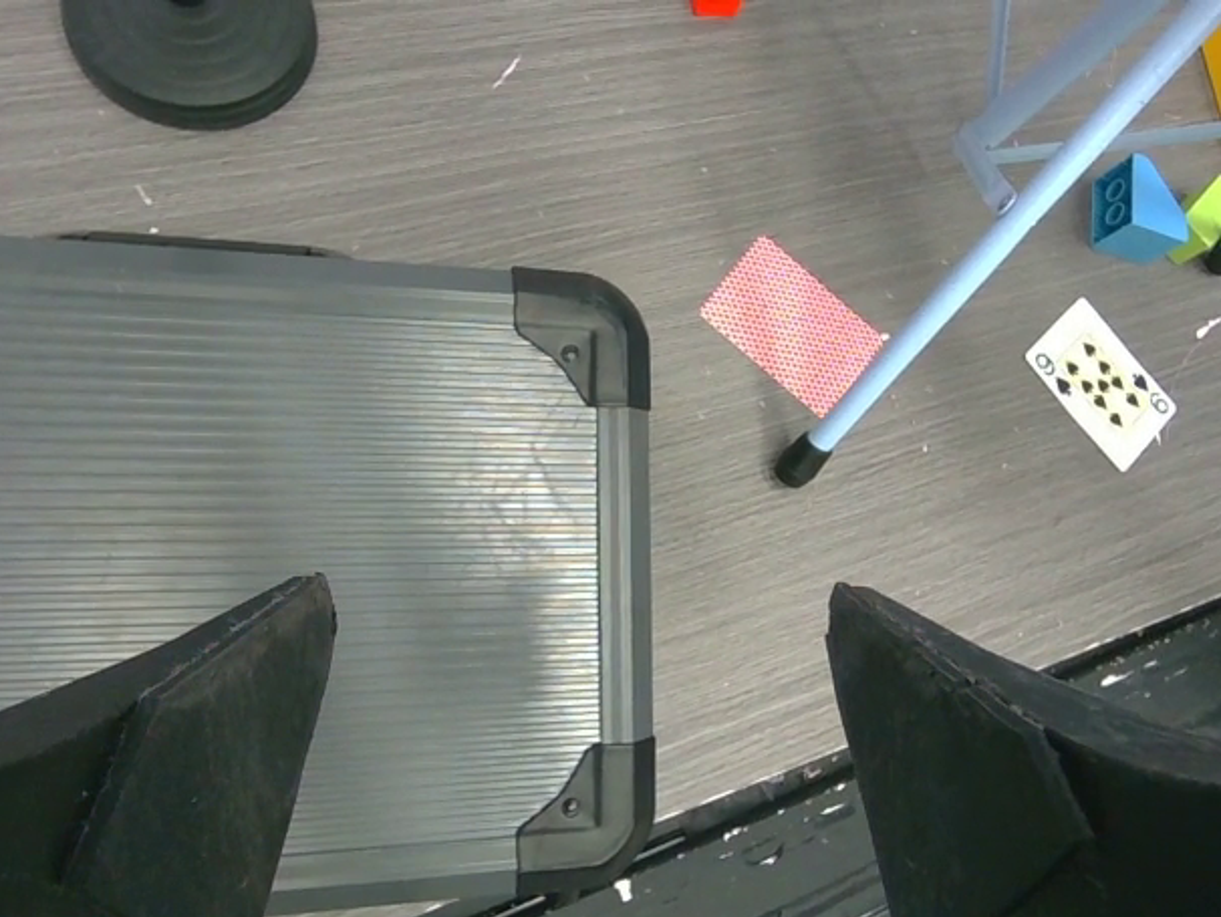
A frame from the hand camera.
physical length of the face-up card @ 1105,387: 8.7 cm.
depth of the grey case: 25.7 cm.
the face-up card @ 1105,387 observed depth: 50.3 cm.
